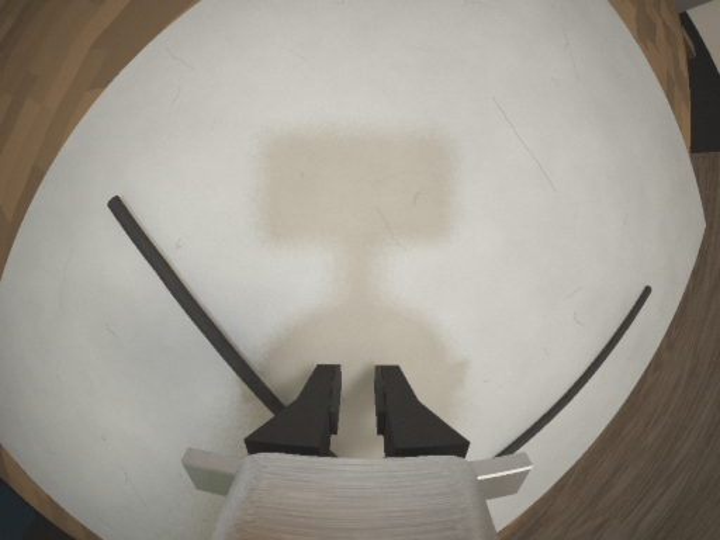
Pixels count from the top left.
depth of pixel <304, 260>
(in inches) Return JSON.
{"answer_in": 4.0}
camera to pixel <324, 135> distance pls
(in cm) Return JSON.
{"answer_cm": 9.5}
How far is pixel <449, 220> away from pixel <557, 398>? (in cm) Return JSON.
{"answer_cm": 12.2}
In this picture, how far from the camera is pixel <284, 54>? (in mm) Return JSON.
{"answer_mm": 88}
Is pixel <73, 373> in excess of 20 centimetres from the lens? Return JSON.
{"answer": false}
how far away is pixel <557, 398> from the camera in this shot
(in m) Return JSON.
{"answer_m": 0.133}
